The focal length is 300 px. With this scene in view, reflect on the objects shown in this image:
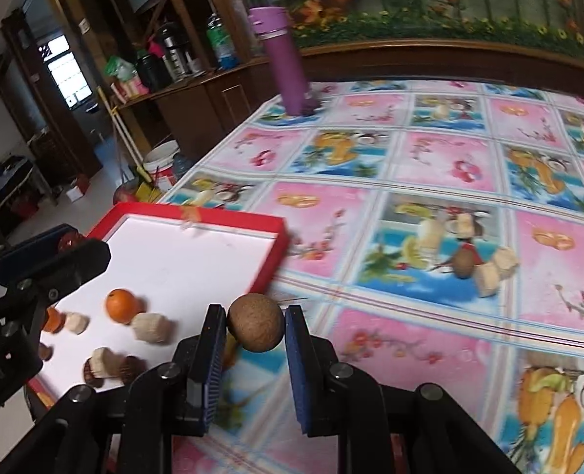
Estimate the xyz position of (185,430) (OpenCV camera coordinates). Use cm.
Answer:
(-2.6, 5.0, 6.2)

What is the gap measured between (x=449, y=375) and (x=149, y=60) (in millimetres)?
1838

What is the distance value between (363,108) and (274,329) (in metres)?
0.485

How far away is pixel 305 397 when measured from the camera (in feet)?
0.232

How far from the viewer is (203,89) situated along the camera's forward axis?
132.7cm

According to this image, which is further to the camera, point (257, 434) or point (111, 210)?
point (111, 210)

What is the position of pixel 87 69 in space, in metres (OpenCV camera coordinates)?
(-1.463, -1.258, 1.576)

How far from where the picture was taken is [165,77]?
4.833ft

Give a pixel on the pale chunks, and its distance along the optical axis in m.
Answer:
[151,328], 0.218 m

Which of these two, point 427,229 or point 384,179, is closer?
point 427,229

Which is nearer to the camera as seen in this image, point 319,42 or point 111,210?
point 111,210

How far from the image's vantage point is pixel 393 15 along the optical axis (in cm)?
96.9

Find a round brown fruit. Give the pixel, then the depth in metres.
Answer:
(256, 322), 0.110 metres

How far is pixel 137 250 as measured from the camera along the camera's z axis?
1.073 ft

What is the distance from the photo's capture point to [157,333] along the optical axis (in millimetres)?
218

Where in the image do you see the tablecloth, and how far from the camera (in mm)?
(429, 340), 188 mm

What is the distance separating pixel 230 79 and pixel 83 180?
2.543 meters

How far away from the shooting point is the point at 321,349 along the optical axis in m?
0.091

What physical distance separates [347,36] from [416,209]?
46.27 inches

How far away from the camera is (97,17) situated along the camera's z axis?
1.288 meters
